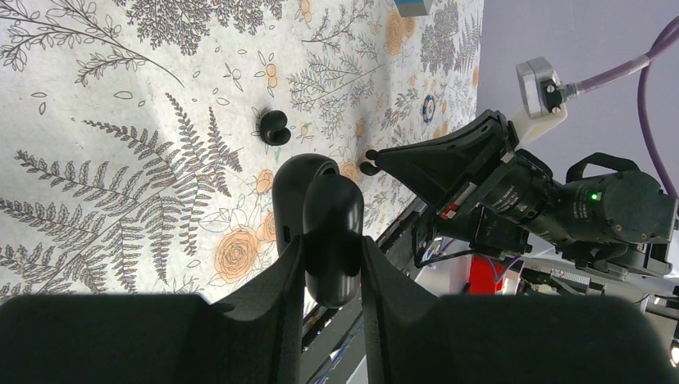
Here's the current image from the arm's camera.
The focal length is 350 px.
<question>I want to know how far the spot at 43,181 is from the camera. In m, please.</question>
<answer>~0.154 m.</answer>
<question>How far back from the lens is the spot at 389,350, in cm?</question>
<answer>~6.6 cm.</answer>
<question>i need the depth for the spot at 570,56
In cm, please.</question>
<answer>~66.1 cm.</answer>
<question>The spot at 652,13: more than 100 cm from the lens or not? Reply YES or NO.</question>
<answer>NO.</answer>
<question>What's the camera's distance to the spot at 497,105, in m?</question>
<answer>~0.770 m.</answer>
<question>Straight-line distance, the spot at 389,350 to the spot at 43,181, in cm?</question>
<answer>~16.9 cm.</answer>
